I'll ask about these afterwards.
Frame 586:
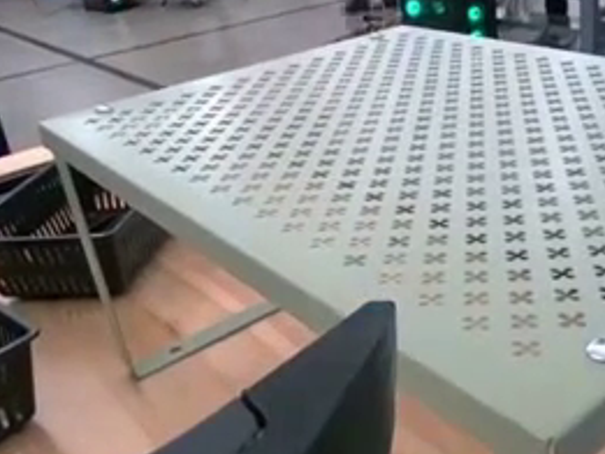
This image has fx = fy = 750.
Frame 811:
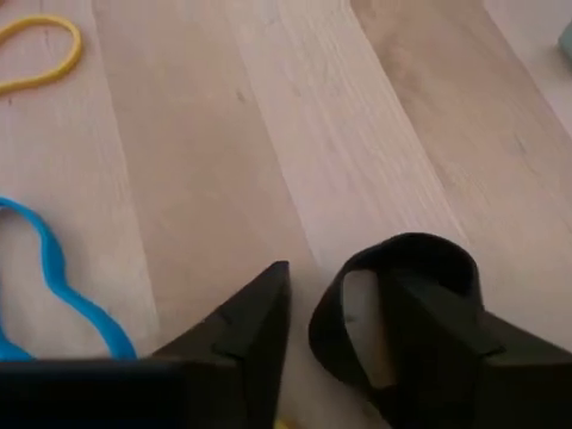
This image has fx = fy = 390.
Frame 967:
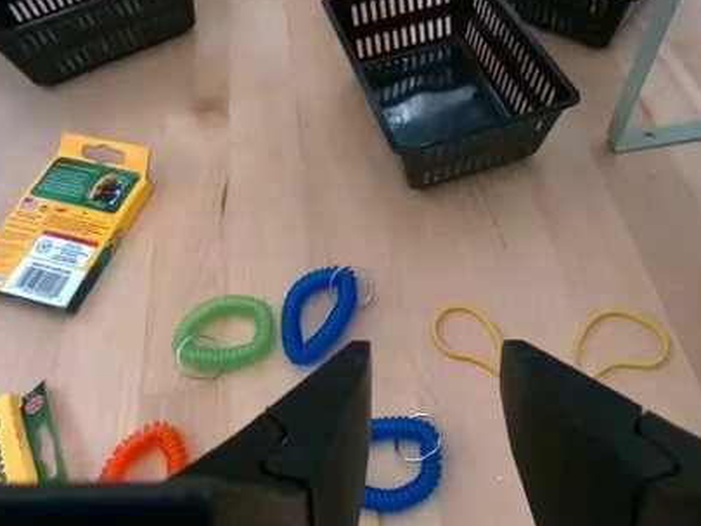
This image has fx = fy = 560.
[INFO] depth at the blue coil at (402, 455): 265 millimetres
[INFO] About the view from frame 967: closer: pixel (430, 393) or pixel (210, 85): pixel (430, 393)
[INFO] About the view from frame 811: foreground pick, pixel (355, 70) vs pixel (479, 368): pixel (479, 368)
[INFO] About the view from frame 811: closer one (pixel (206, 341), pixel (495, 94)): pixel (206, 341)
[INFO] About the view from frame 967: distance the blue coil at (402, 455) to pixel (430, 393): 34 millimetres
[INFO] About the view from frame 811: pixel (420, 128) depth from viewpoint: 124 millimetres
